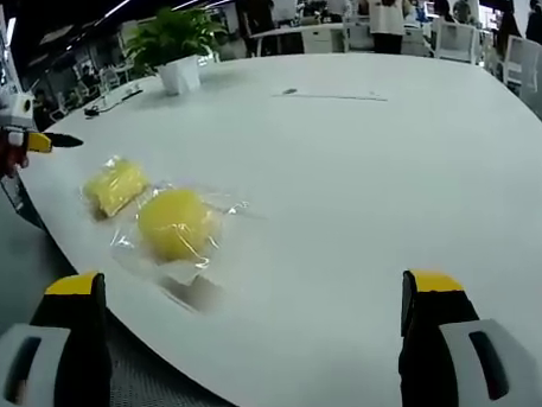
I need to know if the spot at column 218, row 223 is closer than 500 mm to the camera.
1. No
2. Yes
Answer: 2
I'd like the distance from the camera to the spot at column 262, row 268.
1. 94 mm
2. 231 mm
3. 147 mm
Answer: 2
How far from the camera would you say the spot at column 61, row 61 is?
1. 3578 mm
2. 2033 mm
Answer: 1
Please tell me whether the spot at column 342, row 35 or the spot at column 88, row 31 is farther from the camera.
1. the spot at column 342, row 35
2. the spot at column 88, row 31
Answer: 2
